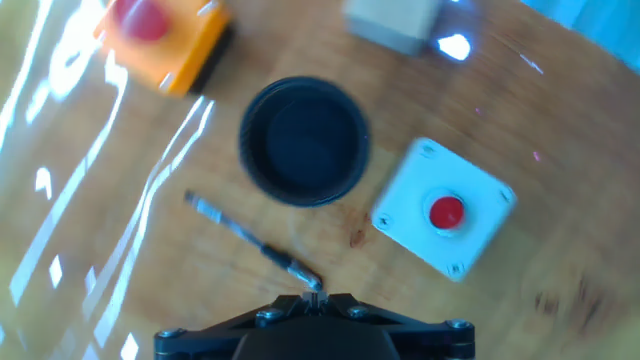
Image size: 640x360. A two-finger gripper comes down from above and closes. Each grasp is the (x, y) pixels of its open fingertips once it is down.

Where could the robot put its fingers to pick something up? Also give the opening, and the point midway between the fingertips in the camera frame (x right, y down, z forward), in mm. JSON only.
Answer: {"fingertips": [[409, 256], [471, 155]], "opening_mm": 86, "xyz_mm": [85, 22, 328]}

